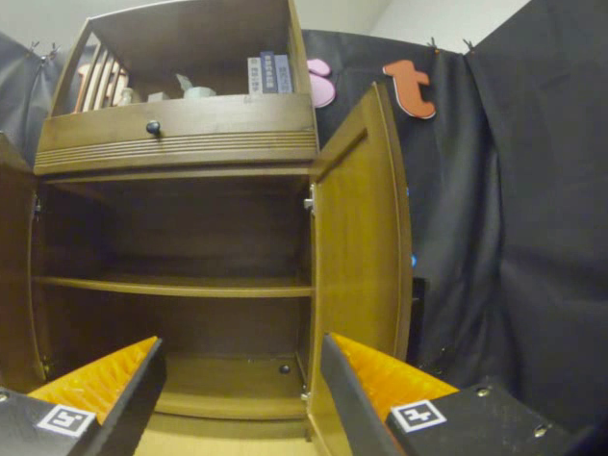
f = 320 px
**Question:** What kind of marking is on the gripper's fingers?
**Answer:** Each finger has a square black-and-white marker on it.

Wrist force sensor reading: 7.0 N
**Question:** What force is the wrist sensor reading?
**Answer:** The wrist force sensor reads 7.0 N.

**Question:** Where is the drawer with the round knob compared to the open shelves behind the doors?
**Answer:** Above them

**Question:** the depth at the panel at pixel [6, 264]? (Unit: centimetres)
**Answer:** 32.9 cm

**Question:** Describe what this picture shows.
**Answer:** A gripper with orange finger pads is in front of a brown wooden cabinet with its doors open, with dark curtains hanging around it.

